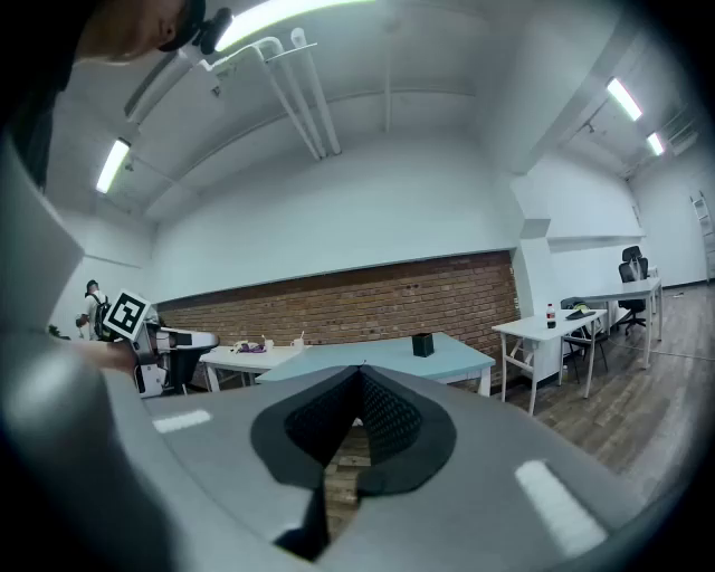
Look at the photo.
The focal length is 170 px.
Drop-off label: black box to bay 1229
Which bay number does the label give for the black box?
The label gives bay 1229 for the black box.

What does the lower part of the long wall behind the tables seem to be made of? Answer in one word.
Brick

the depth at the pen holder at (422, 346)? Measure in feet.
2.8

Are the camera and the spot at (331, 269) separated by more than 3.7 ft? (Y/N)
Y

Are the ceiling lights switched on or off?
Switched on

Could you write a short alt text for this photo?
A wide fisheye view past a gripper's jaws into a white-walled workspace with several tables and fluorescent lights.

